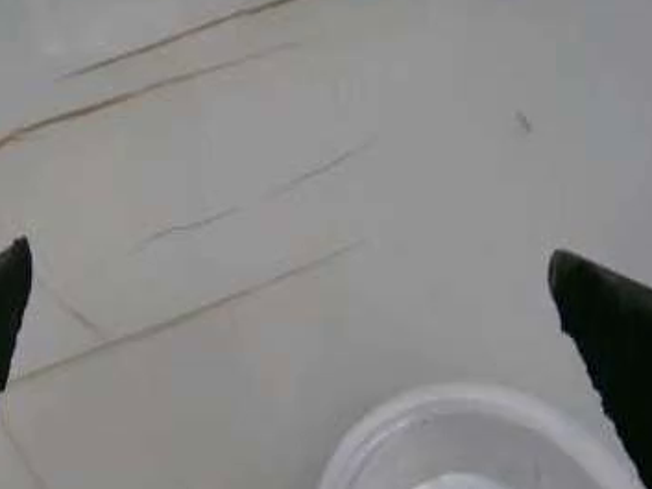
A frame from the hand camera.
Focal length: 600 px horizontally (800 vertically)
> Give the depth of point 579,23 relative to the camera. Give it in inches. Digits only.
12.8
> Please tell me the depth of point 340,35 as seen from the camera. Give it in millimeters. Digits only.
336
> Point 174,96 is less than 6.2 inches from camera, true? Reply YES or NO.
NO.
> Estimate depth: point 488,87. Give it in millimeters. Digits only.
304
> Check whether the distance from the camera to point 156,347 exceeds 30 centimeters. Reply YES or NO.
NO.
